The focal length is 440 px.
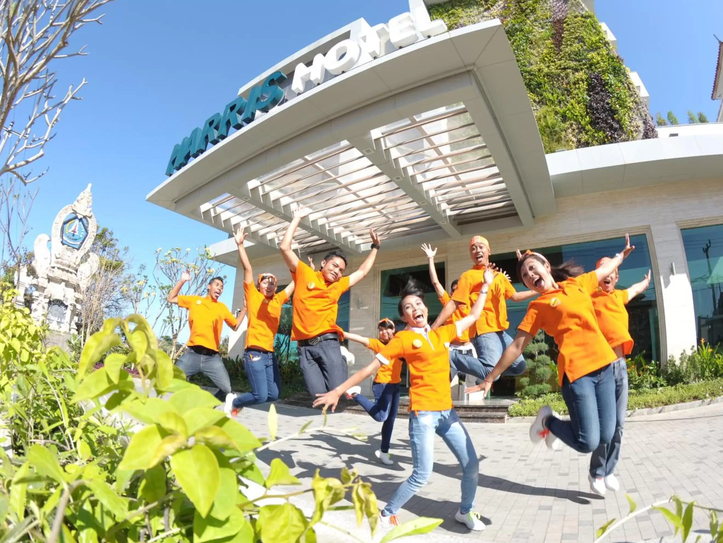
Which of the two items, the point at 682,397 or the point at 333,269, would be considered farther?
the point at 682,397

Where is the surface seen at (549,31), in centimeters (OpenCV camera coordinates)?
(692, -882, 1614)

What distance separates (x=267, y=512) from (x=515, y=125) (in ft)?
29.0

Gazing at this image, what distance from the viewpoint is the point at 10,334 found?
2.30 meters

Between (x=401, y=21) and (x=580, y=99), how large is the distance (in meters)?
10.1

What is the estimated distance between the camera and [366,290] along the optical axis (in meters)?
14.4

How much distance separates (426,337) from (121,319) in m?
3.04

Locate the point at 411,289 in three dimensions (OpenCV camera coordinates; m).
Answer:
(0.46, 0.17, 4.05)

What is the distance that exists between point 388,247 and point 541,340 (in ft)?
17.1

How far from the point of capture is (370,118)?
808 centimetres

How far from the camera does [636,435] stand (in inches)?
251

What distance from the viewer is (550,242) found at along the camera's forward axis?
11964 millimetres

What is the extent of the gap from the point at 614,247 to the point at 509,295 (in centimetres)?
809

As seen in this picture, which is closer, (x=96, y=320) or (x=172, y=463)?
(x=172, y=463)

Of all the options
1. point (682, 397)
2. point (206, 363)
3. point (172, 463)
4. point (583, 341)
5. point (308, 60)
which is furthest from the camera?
point (308, 60)

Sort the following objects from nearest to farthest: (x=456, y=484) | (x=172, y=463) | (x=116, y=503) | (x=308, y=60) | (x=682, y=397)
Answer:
1. (x=172, y=463)
2. (x=116, y=503)
3. (x=456, y=484)
4. (x=682, y=397)
5. (x=308, y=60)

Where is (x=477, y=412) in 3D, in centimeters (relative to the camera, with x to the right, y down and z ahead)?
(248, 299, 930)

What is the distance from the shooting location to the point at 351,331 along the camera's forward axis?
1417 centimetres

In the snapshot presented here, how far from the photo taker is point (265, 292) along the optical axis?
566 cm

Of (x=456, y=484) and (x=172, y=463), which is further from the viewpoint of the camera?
(x=456, y=484)

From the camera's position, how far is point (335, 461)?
5.21 m

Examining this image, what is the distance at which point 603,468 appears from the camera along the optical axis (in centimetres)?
366

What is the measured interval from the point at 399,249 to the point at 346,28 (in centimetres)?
712
